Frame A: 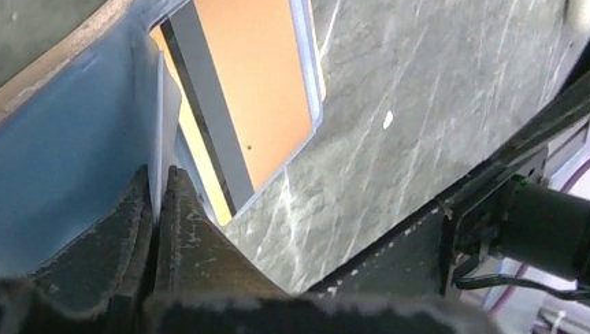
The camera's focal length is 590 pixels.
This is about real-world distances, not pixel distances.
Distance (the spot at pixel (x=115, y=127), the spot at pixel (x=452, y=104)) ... 276 mm
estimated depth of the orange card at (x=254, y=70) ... 195 mm
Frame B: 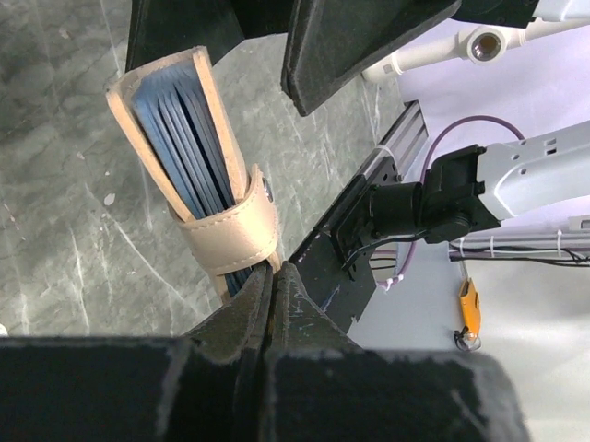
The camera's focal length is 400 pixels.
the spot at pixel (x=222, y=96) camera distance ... 316 mm
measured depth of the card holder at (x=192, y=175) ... 121 mm
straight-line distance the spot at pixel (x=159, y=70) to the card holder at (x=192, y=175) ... 31 mm
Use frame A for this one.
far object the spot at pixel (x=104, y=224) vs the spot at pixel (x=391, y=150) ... The spot at pixel (x=391, y=150)
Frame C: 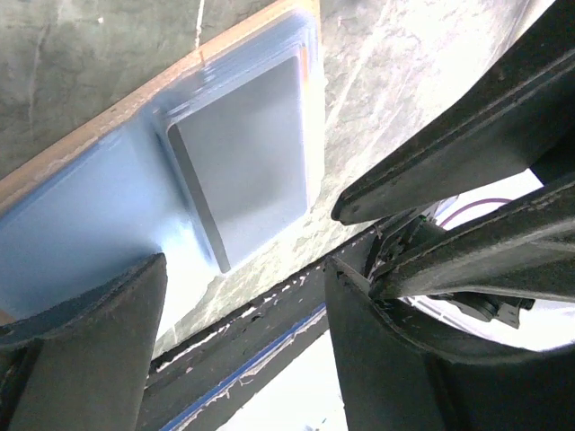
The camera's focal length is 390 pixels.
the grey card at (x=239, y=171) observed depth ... 145 mm
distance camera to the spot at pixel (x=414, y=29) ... 249 mm
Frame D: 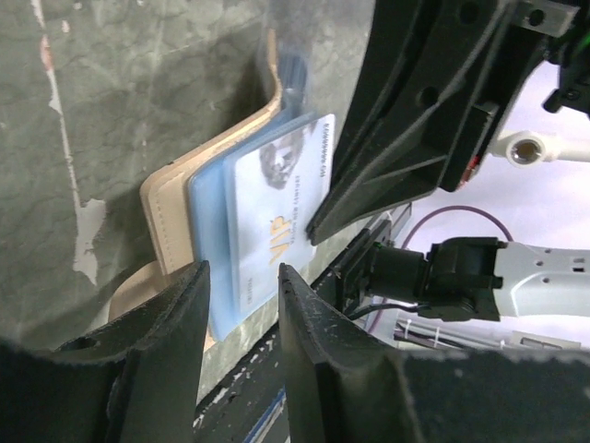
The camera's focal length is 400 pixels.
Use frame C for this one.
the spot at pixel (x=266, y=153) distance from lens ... 152 mm
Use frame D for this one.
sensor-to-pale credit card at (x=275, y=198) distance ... 160 mm
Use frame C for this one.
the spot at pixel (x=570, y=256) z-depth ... 114 mm
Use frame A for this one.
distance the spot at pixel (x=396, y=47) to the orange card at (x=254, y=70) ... 131 mm
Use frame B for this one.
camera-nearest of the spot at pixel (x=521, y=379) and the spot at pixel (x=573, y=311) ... The spot at pixel (x=573, y=311)
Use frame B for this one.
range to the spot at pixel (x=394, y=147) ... 591 mm
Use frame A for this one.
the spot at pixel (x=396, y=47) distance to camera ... 306 mm
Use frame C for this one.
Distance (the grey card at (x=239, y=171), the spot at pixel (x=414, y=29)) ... 174 mm
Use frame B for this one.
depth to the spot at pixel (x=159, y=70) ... 114 mm
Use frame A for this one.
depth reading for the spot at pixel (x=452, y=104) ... 388 mm
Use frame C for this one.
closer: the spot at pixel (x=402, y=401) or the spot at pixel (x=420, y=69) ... The spot at pixel (x=402, y=401)
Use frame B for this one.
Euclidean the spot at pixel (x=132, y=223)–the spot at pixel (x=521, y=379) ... 1202 mm
